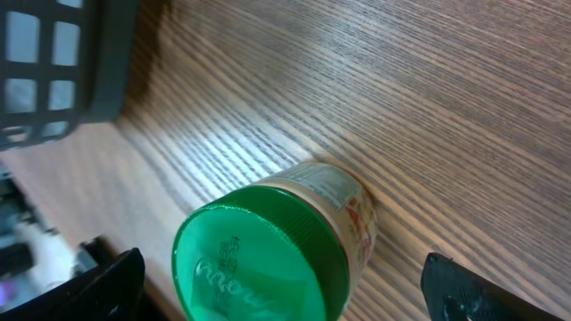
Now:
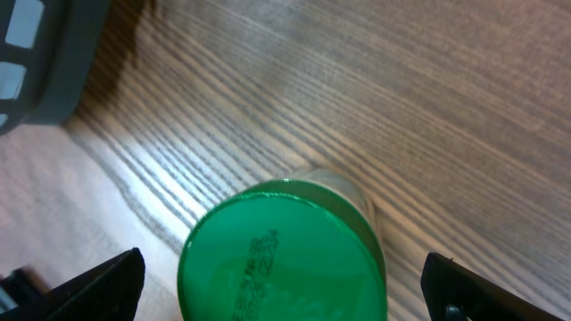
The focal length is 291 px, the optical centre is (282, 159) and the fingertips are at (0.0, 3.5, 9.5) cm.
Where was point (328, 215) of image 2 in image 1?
[273, 228]
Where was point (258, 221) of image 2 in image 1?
[224, 227]
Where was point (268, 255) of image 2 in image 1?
[233, 256]
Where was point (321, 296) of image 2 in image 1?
[275, 295]
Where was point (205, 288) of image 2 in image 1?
[190, 277]
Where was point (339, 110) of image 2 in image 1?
[339, 102]
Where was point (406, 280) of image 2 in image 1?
[407, 271]
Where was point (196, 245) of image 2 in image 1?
[182, 242]
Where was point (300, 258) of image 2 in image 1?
[256, 261]
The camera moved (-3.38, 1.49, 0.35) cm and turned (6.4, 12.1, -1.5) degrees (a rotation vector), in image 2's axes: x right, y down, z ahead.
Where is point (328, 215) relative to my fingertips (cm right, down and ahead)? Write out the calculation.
Match in image 1: (273, 228)
Lens distortion: small
With the camera's turn undone = (273, 228) rotated by (-6.4, -12.1, 1.5) degrees = (206, 265)
Shift in x = 206 − 328 = -122 px
Pixels from centre = 206 − 282 = -76 px
Depth = (focal length × move right − pixels from centre × move ahead) ÷ shift = (291 × (-3.38) − (-76) × 0.35) ÷ (-122) = (-983.58 − (-26.6)) ÷ (-122) = -956.98 ÷ (-122) = 7.8 cm
Right of the camera = (x − centre x) × depth ÷ focal length = (328 − 282) × 7.8 ÷ 291 = 1.2 cm
Down from the camera = (y − centre y) × depth ÷ focal length = (215 − 159) × 7.8 ÷ 291 = 1.5 cm
From the fingertips = (right, down, depth) − fingertips = (1.2, 1.5, 7.8) − (0.0, 3.5, 9.5) = (1.2, -2.0, -1.7) cm
Between the fingers? no
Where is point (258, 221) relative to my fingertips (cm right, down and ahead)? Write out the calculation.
Match in image 1: (224, 227)
Lens distortion: small
With the camera's turn undone = (224, 227) rotated by (-6.4, -12.1, 1.5) degrees = (150, 266)
Shift in x = 150 − 258 = -108 px
Pixels from centre = 150 − 282 = -132 px
Depth = (focal length × move right − pixels from centre × move ahead) ÷ shift = (291 × (-3.38) − (-132) × 0.35) ÷ (-108) = (-983.58 − (-46.2)) ÷ (-108) = -937.38 ÷ (-108) = 8.7 cm
Right of the camera = (x − centre x) × depth ÷ focal length = (258 − 282) × 8.7 ÷ 291 = -0.7 cm
Down from the camera = (y − centre y) × depth ÷ focal length = (221 − 159) × 8.7 ÷ 291 = 1.9 cm
From the fingertips = (right, down, depth) − fingertips = (-0.7, 1.9, 8.7) − (0.0, 3.5, 9.5) = (-0.7, -1.6, -0.8) cm
Between the fingers? no
